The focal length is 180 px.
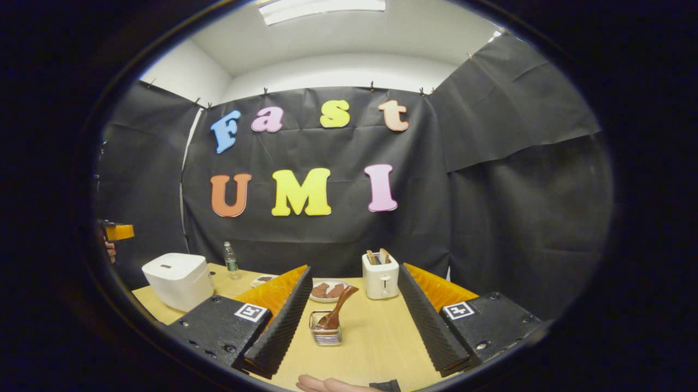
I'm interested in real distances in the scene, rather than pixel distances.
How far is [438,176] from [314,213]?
79.6 centimetres

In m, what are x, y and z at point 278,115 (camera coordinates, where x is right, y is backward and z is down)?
(-0.502, -1.002, -0.659)

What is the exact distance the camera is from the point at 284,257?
3.036ft

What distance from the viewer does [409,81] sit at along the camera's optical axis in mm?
1227

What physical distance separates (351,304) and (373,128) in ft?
3.586

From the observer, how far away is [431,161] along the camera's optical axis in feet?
3.317

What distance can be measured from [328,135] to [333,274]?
3.157ft

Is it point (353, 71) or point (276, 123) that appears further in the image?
point (353, 71)

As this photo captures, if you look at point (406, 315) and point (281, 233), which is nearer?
point (406, 315)

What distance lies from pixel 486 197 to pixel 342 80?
1.433 m

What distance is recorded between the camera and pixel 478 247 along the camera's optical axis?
721 mm

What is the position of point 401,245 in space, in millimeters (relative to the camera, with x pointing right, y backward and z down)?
(292, -969, 306)

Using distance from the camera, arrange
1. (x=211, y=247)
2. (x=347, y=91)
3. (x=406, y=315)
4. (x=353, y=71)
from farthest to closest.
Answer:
(x=353, y=71), (x=347, y=91), (x=211, y=247), (x=406, y=315)

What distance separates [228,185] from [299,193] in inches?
19.35

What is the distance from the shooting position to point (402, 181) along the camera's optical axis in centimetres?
99.7

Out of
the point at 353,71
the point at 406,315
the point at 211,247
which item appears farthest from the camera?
the point at 353,71

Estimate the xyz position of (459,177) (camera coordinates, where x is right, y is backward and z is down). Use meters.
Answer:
(0.637, -0.886, -0.148)

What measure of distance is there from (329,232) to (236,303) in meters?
0.914

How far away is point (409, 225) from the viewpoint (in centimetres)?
98.0

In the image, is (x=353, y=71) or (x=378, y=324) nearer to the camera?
(x=378, y=324)

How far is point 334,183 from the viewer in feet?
3.286

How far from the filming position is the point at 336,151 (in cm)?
103.0

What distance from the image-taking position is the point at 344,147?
40.76 inches
